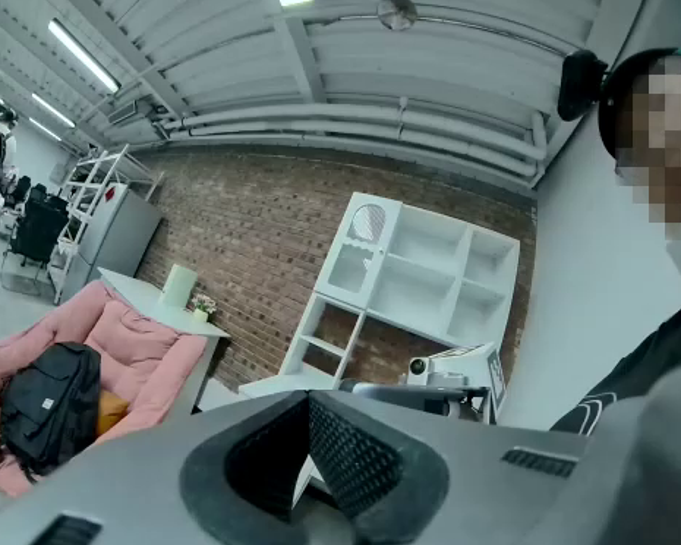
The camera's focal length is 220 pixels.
Give me the depth of point [369, 262]. Report lengths in metres. Number only.
=> 1.16
Is it the case that point [387, 306] is closer to the camera than the armchair at [145, 347]?
=> No
